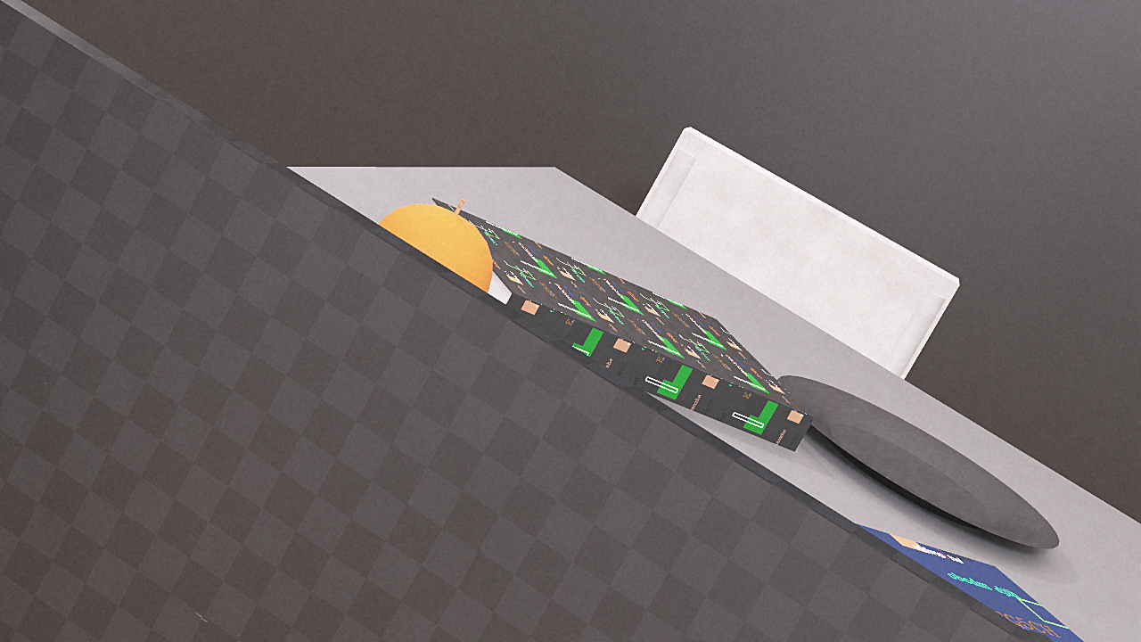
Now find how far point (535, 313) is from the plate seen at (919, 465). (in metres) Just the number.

0.39

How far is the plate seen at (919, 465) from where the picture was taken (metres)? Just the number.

1.91

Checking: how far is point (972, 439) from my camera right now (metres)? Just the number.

2.13

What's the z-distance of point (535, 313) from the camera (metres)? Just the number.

1.65

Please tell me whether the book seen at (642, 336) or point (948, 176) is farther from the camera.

point (948, 176)

